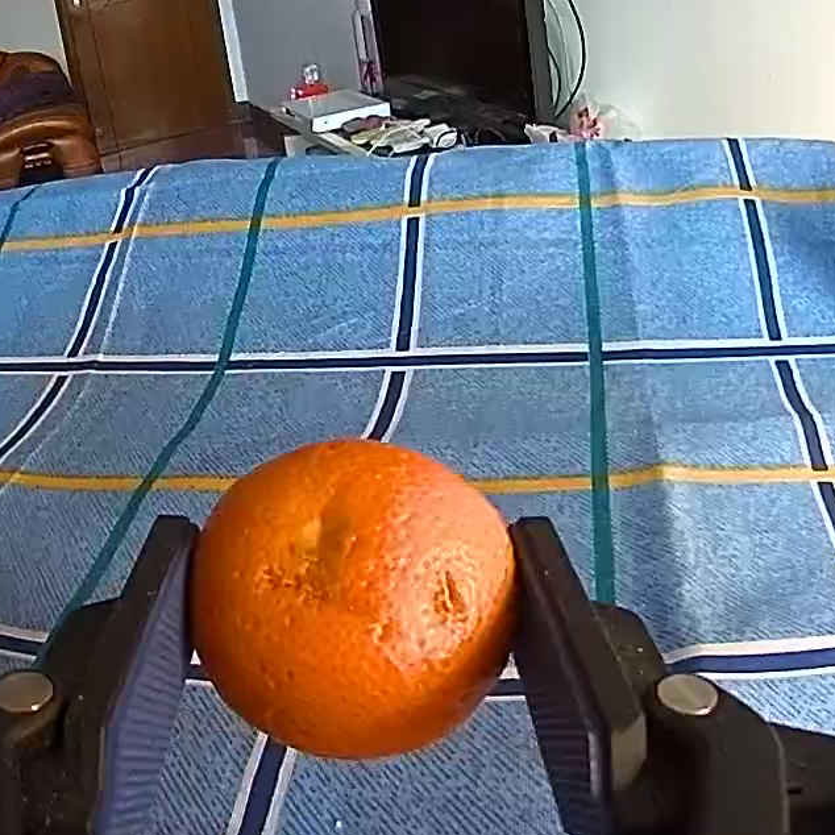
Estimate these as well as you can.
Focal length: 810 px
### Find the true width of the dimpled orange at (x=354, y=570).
about 0.042 m

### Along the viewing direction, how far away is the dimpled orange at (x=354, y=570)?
about 0.095 m

